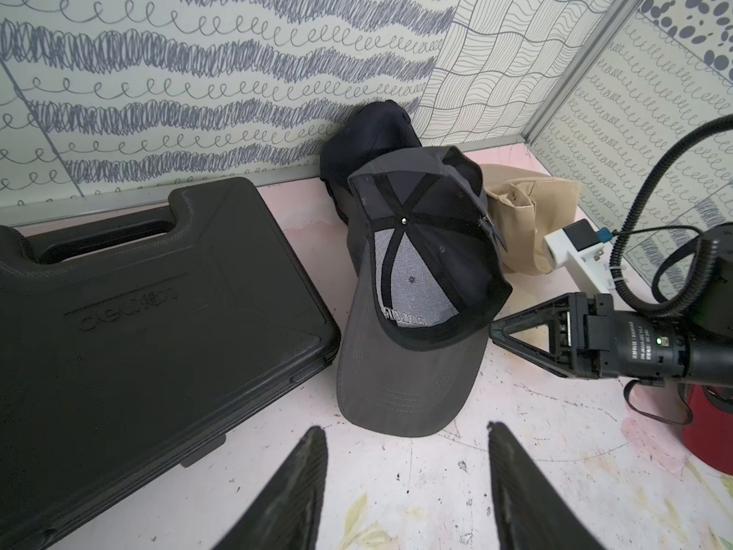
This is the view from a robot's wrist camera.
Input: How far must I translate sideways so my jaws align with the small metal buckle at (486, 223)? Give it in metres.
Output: 0.078 metres right
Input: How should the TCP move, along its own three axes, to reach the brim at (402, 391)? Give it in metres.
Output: 0.005 metres left / 0.140 metres down / 0.148 metres forward
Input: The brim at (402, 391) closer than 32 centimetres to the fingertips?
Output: yes
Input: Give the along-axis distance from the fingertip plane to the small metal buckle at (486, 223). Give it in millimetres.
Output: ~228 millimetres
